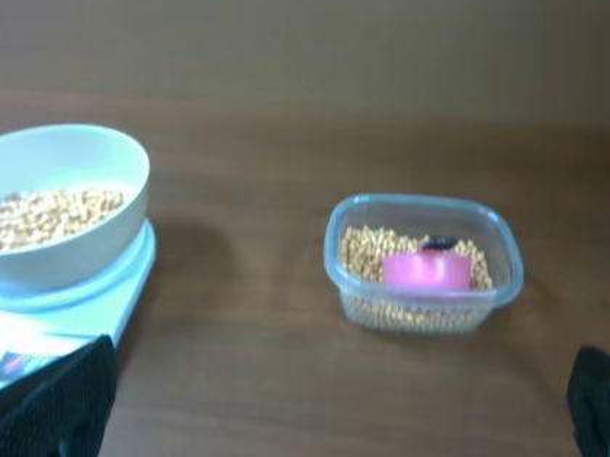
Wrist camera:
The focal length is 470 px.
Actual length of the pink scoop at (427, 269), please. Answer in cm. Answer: 6.7 cm.
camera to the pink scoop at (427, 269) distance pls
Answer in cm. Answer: 35.9 cm.
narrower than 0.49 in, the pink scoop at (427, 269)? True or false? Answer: False.
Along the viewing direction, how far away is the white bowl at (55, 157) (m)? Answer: 0.436 m.
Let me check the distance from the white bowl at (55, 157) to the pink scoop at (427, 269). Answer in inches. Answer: 13.9 in.
